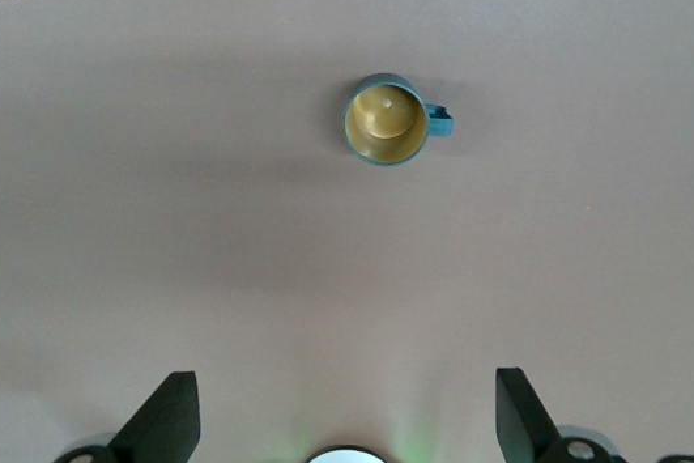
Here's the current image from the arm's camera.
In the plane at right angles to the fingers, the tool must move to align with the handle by seven centimetres right and nine centimetres up.
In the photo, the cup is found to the right of the gripper.
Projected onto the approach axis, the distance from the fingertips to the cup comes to forty-one centimetres.
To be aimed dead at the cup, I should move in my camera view up.
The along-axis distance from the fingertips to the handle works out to thirty-six centimetres.
